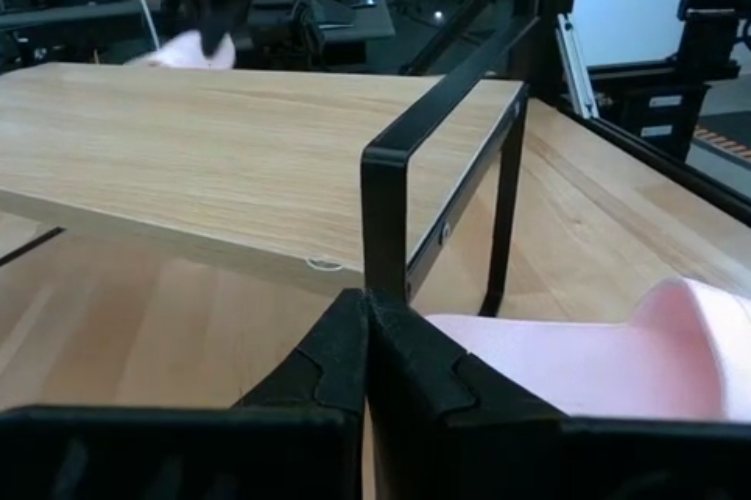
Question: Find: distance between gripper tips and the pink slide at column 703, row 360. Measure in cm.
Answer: roughly 19.2 centimetres

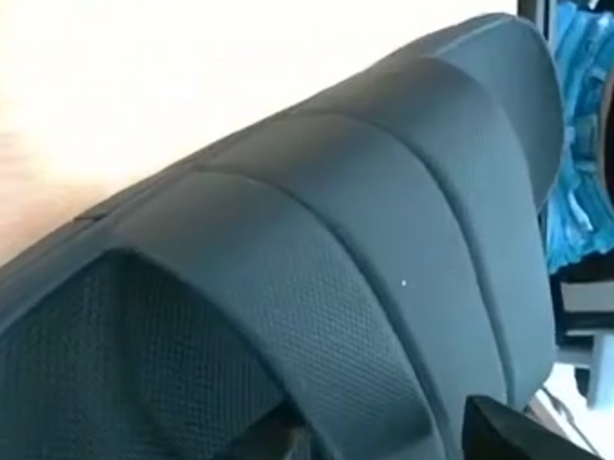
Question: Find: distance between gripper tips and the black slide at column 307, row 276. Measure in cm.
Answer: roughly 3.1 centimetres

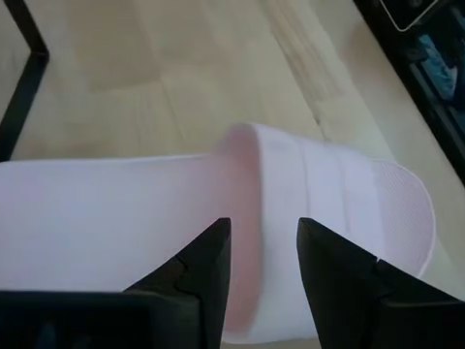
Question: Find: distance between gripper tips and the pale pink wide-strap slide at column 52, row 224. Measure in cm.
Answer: roughly 9.3 centimetres

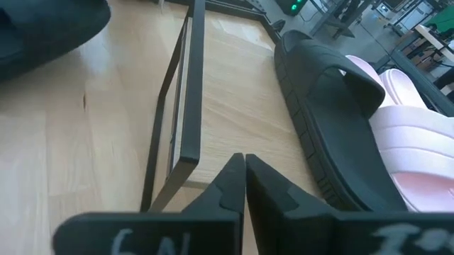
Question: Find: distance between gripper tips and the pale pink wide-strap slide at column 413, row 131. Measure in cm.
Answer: roughly 20.6 centimetres

